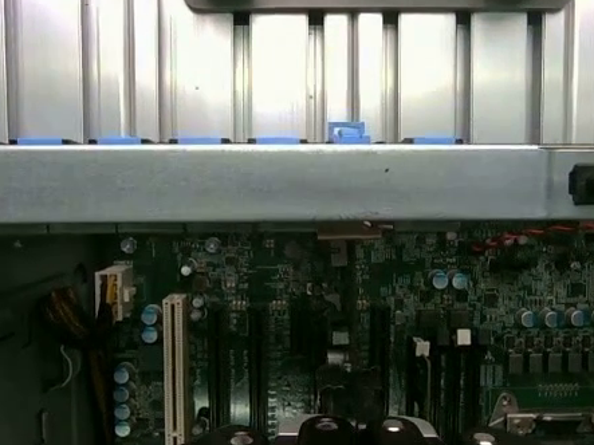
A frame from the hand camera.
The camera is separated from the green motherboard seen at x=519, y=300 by 268 mm.
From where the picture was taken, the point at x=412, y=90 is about 284 mm away.
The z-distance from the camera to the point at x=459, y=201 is 116 mm.
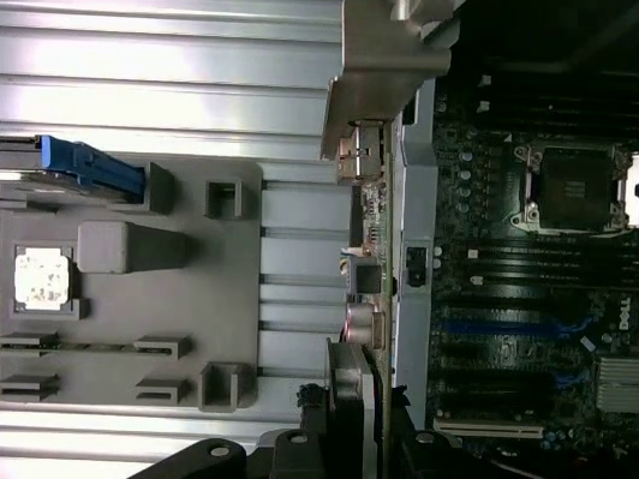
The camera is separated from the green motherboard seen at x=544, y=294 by 380 mm.
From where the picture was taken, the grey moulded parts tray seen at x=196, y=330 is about 398 mm away.
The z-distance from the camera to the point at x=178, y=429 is 402 mm.
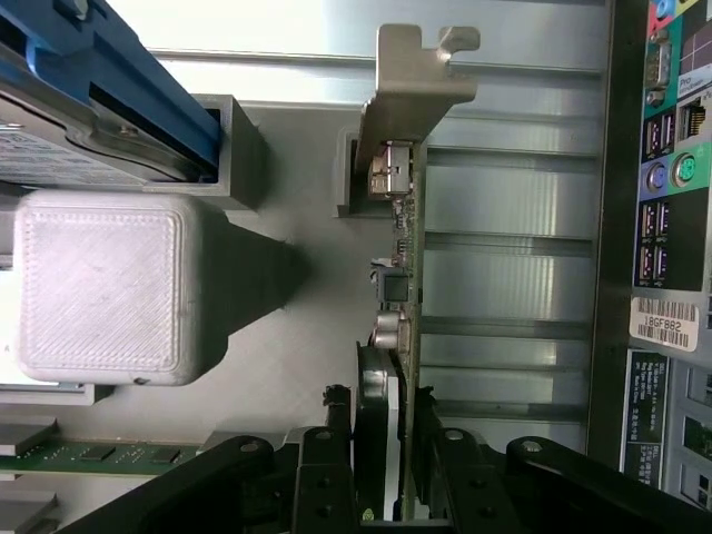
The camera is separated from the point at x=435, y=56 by 80 mm.
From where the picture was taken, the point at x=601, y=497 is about 83 mm away.
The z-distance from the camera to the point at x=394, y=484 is 124 mm.
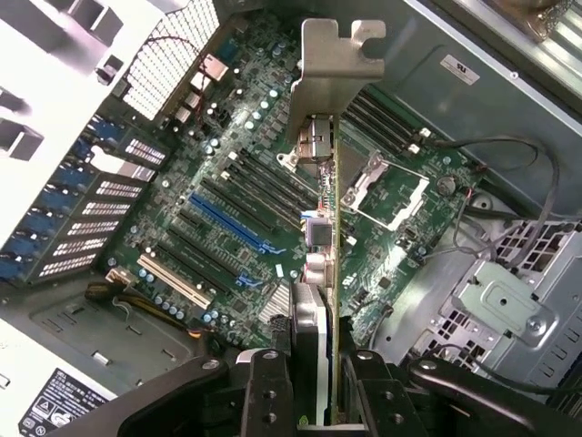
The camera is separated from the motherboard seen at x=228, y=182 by 377 mm.
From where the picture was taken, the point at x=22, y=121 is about 385 mm away.
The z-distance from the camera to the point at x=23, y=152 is 360 mm.
